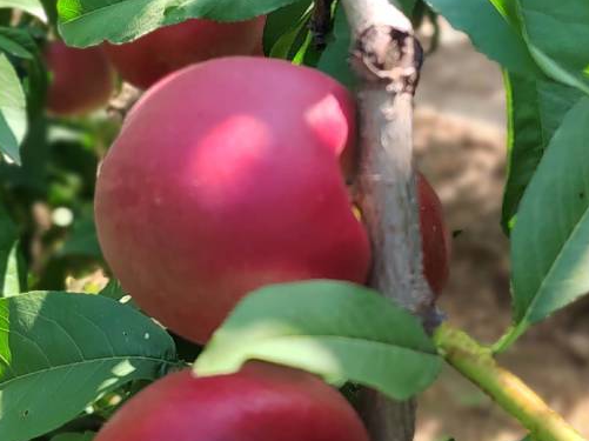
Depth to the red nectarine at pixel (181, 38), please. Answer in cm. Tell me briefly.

That's 59.1 centimetres.

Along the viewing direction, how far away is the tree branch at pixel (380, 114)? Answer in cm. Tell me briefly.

Roughly 43.3 centimetres.

